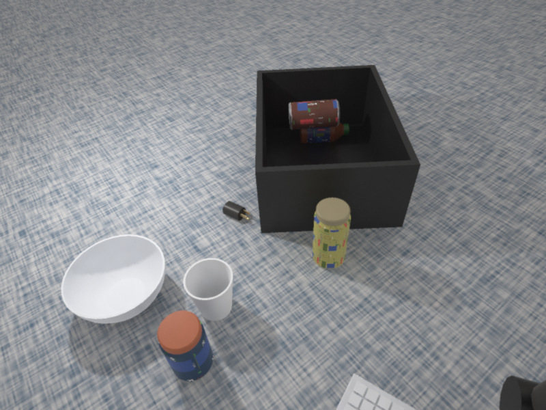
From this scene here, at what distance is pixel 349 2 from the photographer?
5.908ft

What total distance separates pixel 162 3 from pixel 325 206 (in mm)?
1701

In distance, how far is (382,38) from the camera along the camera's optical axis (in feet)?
4.915

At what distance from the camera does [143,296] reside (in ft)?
2.353

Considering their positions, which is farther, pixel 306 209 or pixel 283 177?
pixel 306 209

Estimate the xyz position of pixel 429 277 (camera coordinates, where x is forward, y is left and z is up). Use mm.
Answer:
(725, -295, -137)

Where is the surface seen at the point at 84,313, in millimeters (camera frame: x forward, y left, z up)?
(665, 325, -187)

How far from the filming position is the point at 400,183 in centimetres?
72.8

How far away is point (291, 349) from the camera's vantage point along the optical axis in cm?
63.9

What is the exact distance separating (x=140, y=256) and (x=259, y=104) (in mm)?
413

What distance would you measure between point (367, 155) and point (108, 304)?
68.6 centimetres

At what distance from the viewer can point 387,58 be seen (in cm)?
137.6

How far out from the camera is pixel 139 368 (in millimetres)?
627

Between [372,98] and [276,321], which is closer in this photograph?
[276,321]

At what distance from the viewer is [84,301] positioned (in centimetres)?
69.2

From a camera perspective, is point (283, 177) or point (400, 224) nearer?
point (283, 177)

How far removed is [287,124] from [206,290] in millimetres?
563
